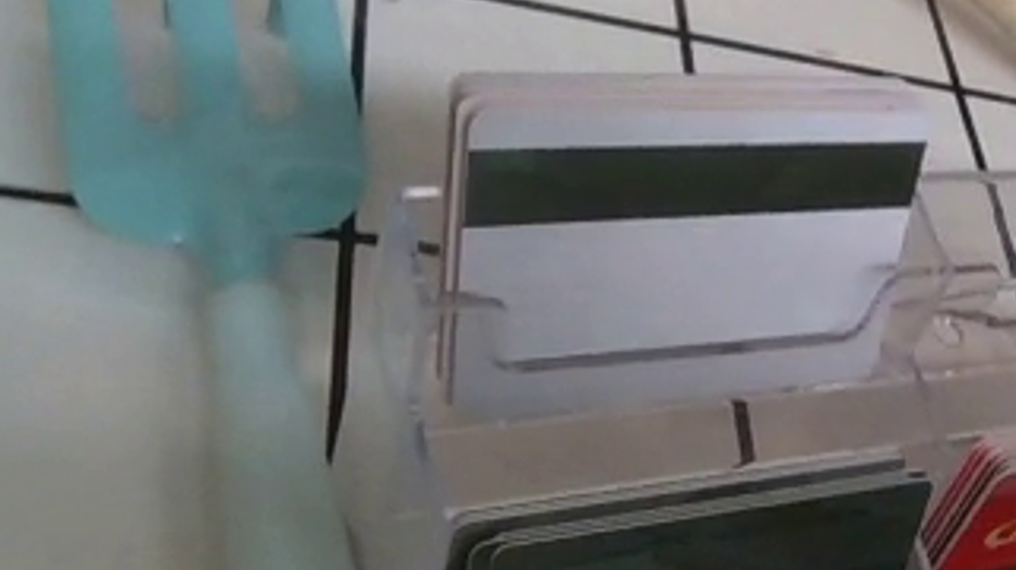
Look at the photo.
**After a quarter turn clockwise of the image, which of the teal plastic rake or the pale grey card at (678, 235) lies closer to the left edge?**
the teal plastic rake

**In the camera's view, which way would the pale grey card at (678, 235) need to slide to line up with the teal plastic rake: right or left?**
left

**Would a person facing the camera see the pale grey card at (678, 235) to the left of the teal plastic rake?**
yes

